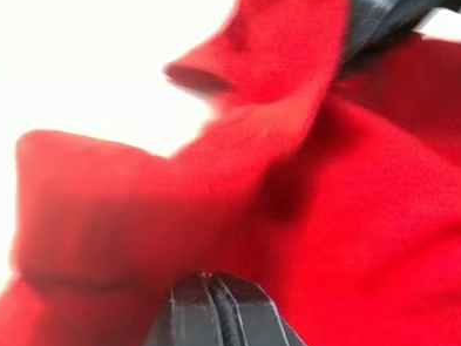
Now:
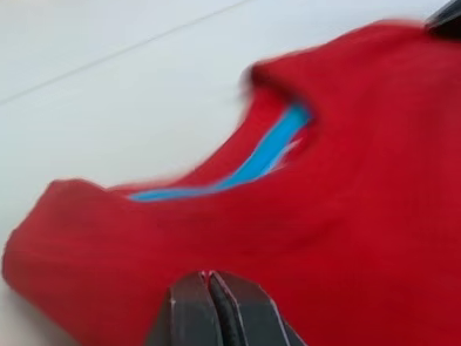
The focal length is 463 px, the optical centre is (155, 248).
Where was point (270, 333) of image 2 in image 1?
on the gripper
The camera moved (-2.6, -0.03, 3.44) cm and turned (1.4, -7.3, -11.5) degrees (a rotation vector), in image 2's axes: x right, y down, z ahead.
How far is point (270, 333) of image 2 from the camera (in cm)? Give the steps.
Match in image 1: it moves with the camera, so can't triangulate
Depth ≈ 6.8 cm
